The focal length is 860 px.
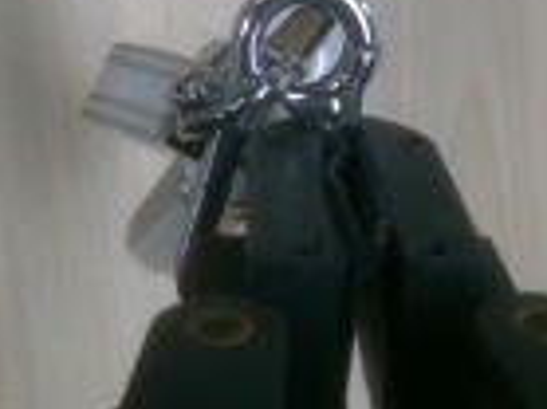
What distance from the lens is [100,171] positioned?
22.8 centimetres

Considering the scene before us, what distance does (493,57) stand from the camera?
0.259m

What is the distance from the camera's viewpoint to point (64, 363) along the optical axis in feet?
0.775

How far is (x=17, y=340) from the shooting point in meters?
0.231

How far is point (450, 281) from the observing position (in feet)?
0.247

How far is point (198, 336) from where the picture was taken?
6.8 cm

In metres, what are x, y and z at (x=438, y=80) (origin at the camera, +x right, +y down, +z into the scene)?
(0.049, -0.037, 0.255)

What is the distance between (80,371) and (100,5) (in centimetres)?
10.0

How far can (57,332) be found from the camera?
234mm

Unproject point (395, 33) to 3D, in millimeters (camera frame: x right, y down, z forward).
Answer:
(36, -50, 248)

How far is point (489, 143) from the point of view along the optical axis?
0.869 feet

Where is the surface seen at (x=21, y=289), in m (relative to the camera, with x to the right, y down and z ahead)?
(-0.067, 0.022, 0.228)

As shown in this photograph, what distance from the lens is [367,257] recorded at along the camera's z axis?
0.281 ft
